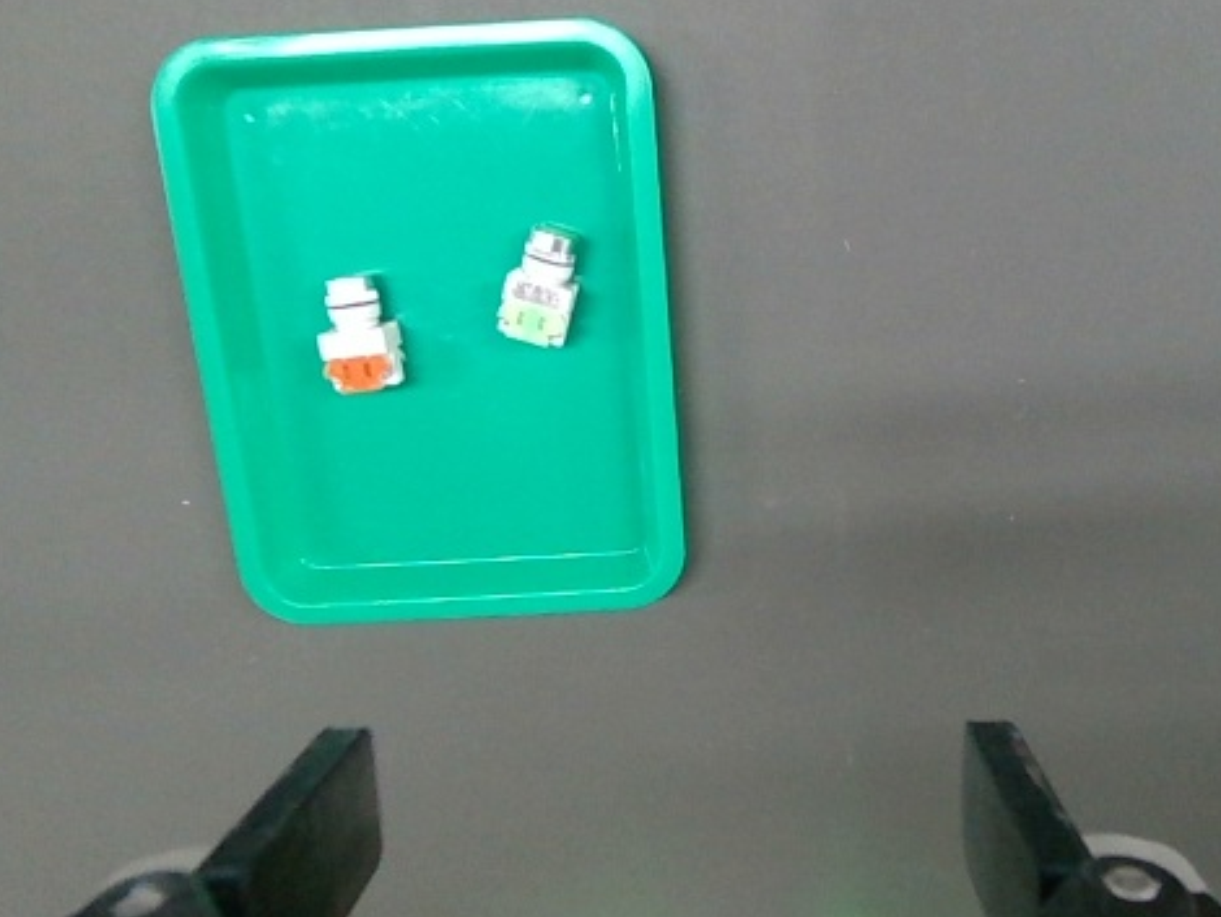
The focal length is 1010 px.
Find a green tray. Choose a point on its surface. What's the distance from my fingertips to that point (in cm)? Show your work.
Where the fingertips would meet: at (674, 791), depth ≈ 16.4 cm
Green tray: at (502, 484), depth ≈ 60.4 cm
Ahead = object depth - fingertip depth = 60.4 - 16.4 = 44.0 cm
Right of the fingertips ≈ -13.1 cm
Down from the fingertips ≈ -1.8 cm
Total distance = sqrt(ahead^2 + right^2 + down^2) = sqrt(44.0^2 + (-13.1)^2 + (-1.8)^2) = 45.9 cm
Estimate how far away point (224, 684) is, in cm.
63.8
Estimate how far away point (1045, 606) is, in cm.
63.0
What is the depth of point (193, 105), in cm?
52.9
